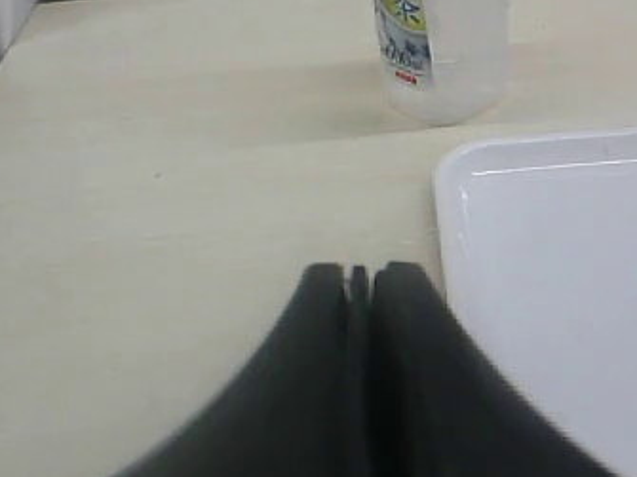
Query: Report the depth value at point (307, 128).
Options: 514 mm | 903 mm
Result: 514 mm
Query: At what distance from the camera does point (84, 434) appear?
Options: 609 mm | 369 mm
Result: 369 mm
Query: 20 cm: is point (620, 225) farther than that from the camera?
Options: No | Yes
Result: Yes
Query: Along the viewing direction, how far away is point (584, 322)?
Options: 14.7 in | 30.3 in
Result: 14.7 in
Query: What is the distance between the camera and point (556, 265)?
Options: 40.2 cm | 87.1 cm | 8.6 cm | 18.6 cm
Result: 40.2 cm
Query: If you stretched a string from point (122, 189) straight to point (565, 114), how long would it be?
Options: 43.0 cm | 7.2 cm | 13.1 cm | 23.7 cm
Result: 23.7 cm
